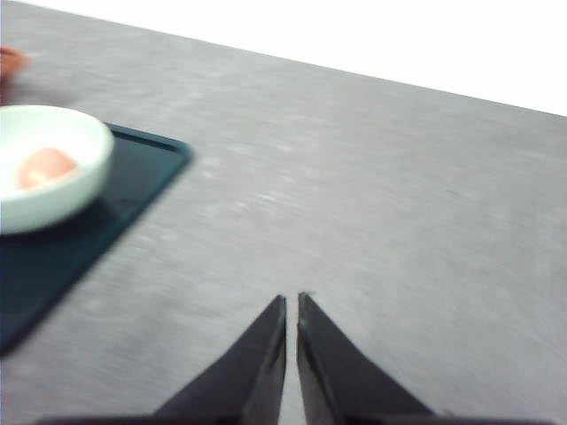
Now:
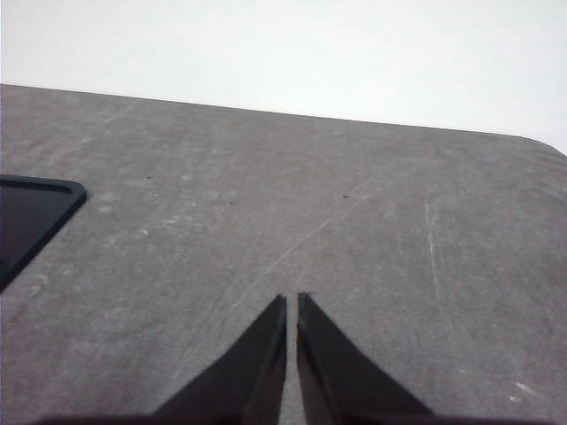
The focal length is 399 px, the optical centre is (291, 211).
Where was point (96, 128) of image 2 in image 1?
[205, 83]
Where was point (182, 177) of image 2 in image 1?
[282, 148]
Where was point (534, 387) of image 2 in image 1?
out of view
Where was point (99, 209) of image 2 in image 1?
[203, 174]
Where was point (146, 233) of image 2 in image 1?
[244, 206]
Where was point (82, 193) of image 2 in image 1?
[188, 154]
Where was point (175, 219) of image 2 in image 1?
[271, 194]
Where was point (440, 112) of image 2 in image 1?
out of view
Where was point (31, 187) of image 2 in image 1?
[144, 142]
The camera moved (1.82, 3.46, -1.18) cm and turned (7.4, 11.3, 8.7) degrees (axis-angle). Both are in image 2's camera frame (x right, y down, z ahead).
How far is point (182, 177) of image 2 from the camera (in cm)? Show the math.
In image 1: (282, 148)
Lens distortion: small
With the camera's turn undone = (282, 148) rotated by (-7.4, -11.3, -8.7) degrees = (197, 207)
Disparity in y = 207 - 177 = 30 px
Pixels from centre = 207 - 211 = -4 px
Depth = (focal length * move down - pixels from centre * move ahead) / disparity = (399 * 3.46 - (-4) * (-1.18)) / 30 = (1380.54 - 4.72) / 30 = 1375.82 / 30 = 45.9 cm
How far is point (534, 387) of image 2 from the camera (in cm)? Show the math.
In image 1: out of view, so can't triangulate
Depth ≈ 26.3 cm
